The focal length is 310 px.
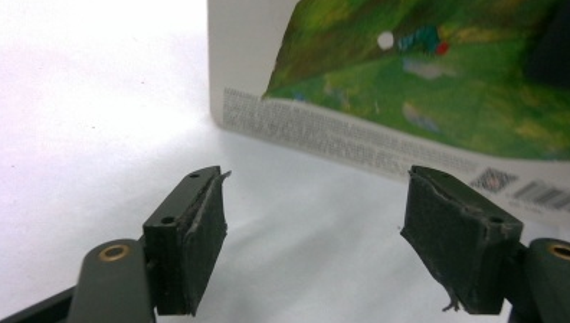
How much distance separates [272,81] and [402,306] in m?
0.10

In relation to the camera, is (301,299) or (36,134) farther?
(36,134)

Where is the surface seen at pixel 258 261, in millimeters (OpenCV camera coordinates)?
(-10, 38, 120)

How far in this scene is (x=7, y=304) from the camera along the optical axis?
9.8cm

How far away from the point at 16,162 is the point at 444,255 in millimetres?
157

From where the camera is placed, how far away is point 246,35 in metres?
0.12

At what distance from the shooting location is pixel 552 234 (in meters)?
0.15

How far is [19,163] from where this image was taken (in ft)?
0.41

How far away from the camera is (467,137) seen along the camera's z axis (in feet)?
0.42

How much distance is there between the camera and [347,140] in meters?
0.14

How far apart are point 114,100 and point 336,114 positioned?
0.352ft

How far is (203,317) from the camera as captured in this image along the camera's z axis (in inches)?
4.14

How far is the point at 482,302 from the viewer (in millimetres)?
65

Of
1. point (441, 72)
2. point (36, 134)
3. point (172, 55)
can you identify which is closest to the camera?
point (441, 72)

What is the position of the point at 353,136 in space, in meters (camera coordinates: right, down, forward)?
(0.031, -0.011, 0.142)

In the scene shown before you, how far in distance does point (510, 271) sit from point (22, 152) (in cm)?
16.9

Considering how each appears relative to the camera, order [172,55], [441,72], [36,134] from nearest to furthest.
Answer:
[441,72]
[36,134]
[172,55]

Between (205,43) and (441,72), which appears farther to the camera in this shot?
(205,43)

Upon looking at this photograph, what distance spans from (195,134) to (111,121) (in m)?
0.04

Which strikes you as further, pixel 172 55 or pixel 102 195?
pixel 172 55

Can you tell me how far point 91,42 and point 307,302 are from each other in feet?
0.57

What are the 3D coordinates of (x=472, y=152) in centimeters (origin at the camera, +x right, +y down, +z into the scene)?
(8.0, -0.4, 13.2)

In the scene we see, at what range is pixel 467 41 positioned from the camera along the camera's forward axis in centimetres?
9.9
